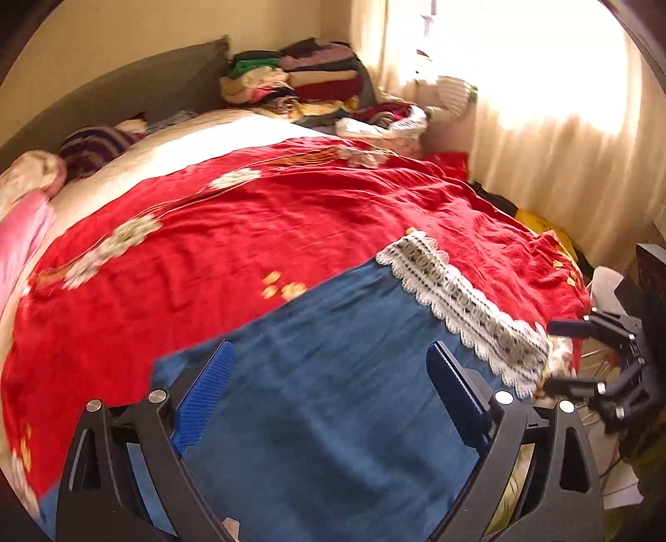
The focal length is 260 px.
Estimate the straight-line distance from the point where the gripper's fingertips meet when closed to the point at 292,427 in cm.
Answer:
7.1

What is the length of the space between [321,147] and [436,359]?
54.6cm

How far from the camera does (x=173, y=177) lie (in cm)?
48.1

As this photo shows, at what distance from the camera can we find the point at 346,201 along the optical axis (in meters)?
0.356

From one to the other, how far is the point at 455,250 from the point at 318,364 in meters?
0.222

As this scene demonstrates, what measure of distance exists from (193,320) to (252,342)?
7.9 cm

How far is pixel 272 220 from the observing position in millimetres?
340

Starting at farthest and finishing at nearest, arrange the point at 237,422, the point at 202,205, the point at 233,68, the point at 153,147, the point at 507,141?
the point at 233,68
the point at 507,141
the point at 153,147
the point at 202,205
the point at 237,422

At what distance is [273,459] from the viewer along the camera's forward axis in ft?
0.432

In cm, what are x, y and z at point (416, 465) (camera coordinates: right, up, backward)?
(5.9, -12.9, -13.0)

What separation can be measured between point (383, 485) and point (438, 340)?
12.9cm

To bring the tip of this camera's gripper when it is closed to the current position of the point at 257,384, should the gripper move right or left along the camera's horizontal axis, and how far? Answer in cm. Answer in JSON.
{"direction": "left", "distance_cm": 5.1}

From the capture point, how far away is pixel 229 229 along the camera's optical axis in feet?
1.045

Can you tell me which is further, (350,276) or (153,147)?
(153,147)

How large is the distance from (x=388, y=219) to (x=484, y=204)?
22.7 cm

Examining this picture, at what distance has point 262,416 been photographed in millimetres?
149

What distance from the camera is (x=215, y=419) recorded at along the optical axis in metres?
0.144

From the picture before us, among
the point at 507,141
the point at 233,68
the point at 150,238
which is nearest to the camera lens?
the point at 150,238

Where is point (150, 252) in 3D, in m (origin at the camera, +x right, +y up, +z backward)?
(-0.242, 0.029, -0.283)

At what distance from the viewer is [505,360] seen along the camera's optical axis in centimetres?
18.3

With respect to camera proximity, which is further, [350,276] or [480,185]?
[480,185]

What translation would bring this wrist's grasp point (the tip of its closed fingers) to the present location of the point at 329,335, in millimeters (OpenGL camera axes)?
(0, -13, -67)

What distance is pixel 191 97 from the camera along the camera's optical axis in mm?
1315

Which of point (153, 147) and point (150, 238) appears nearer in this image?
point (150, 238)

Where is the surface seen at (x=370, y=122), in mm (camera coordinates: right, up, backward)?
(253, 960, -1403)

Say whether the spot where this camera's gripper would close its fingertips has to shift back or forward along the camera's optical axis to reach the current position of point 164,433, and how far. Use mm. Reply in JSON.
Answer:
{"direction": "back", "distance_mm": 83}

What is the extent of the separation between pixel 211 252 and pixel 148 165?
2.192 feet
